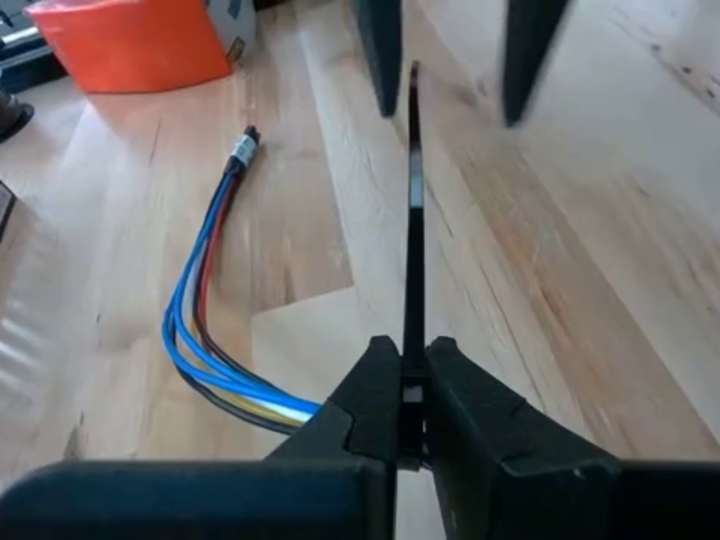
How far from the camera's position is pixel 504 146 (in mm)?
228

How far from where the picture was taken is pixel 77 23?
1.129 ft

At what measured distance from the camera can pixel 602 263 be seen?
174mm

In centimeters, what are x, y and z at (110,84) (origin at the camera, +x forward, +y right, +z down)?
(37.7, -19.3, -14.3)

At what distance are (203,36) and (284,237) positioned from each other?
7.75 inches

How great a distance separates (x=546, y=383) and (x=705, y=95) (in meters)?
0.165

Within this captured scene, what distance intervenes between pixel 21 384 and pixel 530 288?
211mm

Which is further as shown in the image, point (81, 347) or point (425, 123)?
point (425, 123)

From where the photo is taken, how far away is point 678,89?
0.224 metres

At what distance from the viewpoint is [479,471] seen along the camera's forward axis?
0.063m

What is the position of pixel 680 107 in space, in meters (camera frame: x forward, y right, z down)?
(0.216, 0.144, -0.073)

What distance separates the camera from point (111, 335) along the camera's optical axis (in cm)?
21.1

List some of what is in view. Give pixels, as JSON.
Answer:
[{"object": "thin black strand", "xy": [411, 225]}]

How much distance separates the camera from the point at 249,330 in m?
0.194

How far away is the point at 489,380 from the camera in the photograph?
8.1 centimetres

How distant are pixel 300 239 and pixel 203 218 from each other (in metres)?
0.062

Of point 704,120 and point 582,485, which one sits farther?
point 704,120

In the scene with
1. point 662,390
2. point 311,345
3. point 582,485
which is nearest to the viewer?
point 582,485
